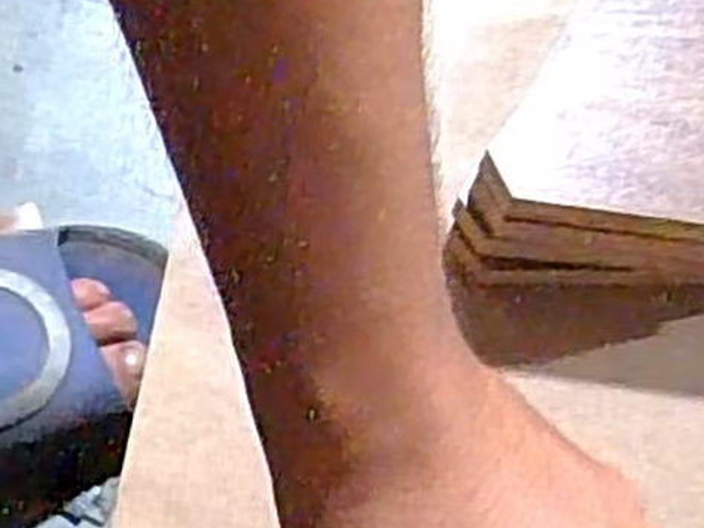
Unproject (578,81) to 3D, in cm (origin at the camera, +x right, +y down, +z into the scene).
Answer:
(8.2, -6.6, 42.9)

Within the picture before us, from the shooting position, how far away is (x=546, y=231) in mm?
427

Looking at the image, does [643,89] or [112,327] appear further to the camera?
[112,327]

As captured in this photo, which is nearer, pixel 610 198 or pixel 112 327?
pixel 610 198

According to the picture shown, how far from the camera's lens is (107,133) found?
59.0 centimetres

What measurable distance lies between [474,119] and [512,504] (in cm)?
26.0

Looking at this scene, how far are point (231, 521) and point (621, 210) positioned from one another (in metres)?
0.18

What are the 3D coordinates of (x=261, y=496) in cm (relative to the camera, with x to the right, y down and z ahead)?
(-3.4, 8.7, 41.8)

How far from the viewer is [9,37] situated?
0.61 meters

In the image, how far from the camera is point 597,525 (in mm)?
282

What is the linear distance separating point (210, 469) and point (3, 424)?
105 mm

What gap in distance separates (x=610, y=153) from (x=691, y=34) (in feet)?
0.20

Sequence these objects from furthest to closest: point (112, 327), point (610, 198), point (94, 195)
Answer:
point (94, 195) → point (112, 327) → point (610, 198)

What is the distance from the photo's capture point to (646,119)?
16.72 inches

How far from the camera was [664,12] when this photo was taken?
44.3cm

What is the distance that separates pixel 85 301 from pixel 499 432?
0.30m

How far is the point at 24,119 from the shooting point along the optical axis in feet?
1.94

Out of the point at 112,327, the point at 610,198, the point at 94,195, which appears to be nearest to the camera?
the point at 610,198

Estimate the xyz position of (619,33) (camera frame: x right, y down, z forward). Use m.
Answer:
(0.099, -0.085, 0.439)

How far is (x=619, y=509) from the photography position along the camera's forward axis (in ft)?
0.96

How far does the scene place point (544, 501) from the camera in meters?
0.27

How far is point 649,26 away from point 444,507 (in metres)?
0.25

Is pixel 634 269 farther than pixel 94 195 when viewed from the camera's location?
No
